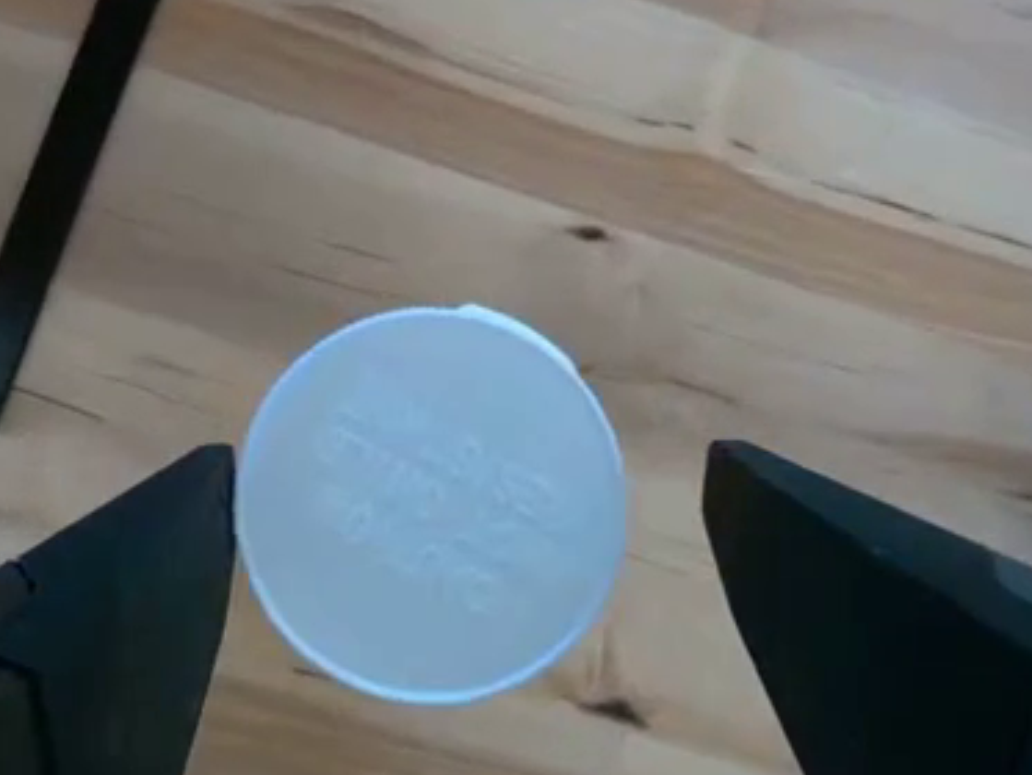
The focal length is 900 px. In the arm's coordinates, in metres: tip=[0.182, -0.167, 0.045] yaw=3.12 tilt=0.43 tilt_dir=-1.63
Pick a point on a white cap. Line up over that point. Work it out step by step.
White cap: at (432, 505)
Spot straight below the gripper: (484, 480)
Offset right in the image ≈ -0.007 m
Offset up in the image ≈ -0.002 m
Image right, in the arm's axes = (cos(yaw), sin(yaw)) = (cos(3.12), sin(3.12)) = (-1.000, 0.022)
Image up, in the arm's axes = (-sin(yaw), cos(yaw)) = (-0.022, -1.000)
Move = offset right × image right + offset up × image up = -0.007 × (-1.000, 0.022) + (-0.002) × (-0.022, -1.000) = (0.007, 0.002) m
New position = tip + move = (0.182, -0.167) + (0.007, 0.002) = (0.189, -0.165) m
Distance to move = √(0.007² + 0.002²) = 0.007 m
Lined up before moving (within 0.02 m)? 0.007 < 0.02, so yes
